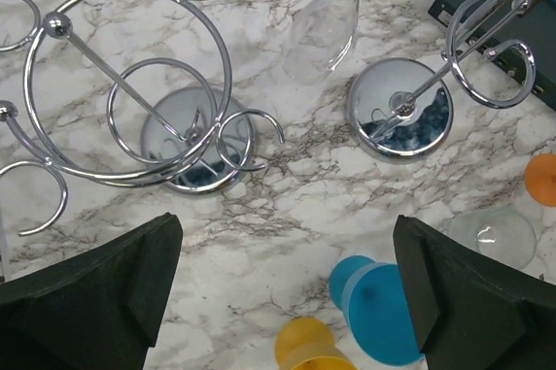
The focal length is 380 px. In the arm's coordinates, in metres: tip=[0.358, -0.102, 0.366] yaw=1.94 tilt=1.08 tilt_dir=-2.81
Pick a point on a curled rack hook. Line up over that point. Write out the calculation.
Curled rack hook: pixel (31, 230)
Where the gripper would land: (277, 244)
Offset right in the image ≈ -0.209 m
Offset up in the image ≈ 0.006 m
Image right, in the arm's axes = (cos(yaw), sin(yaw)) = (cos(1.94), sin(1.94)) = (-0.361, 0.933)
Image up, in the arm's axes = (-sin(yaw), cos(yaw)) = (-0.933, -0.361)
Move = offset right * image right + offset up * image up = -0.209 * (-0.361, 0.933) + 0.006 * (-0.933, -0.361) = (0.070, -0.197) m
Target = tip + move = (0.358, -0.102) + (0.070, -0.197) = (0.428, -0.299) m
Length of the move = sqrt(0.070^2 + (-0.197)^2) = 0.209 m
Lined up before the move (within 0.02 m)? 0.209 >= 0.02, so no
